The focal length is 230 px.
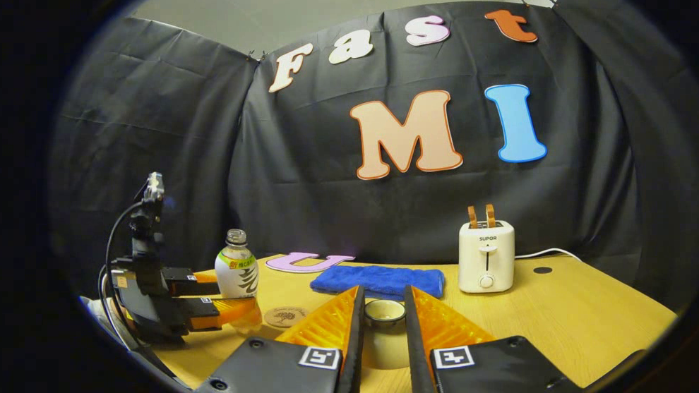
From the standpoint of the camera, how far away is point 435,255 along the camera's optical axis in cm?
69.5

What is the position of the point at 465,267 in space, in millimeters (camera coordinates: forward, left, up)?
(415, -241, -177)

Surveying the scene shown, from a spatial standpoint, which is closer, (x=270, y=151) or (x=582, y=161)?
(x=582, y=161)

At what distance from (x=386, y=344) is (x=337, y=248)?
79.9cm

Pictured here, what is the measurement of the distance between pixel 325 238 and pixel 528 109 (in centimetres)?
93.5

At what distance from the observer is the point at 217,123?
3.572 feet

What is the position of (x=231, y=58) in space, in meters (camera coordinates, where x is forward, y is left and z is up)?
(1.161, 0.891, 1.062)

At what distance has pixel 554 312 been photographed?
0.217 m

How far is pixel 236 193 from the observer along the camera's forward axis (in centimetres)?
113.1

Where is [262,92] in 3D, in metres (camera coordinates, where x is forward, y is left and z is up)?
(1.189, 0.565, 0.709)

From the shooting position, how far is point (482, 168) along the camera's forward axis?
0.604 metres

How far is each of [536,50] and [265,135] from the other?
53.44 inches

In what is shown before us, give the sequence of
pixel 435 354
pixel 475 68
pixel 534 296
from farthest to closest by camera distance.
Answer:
1. pixel 475 68
2. pixel 534 296
3. pixel 435 354

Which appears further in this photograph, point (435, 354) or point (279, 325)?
point (279, 325)

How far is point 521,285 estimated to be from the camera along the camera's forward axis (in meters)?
0.368

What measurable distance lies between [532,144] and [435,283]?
552 millimetres

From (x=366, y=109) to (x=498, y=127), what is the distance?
1.632ft

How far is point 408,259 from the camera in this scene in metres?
0.750

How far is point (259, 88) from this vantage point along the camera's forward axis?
1.216 metres

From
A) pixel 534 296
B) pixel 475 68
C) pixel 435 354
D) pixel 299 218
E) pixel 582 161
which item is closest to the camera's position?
pixel 435 354

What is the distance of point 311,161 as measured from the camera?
92.6 centimetres

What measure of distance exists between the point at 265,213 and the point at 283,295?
0.596 m

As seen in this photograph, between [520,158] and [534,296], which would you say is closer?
[534,296]
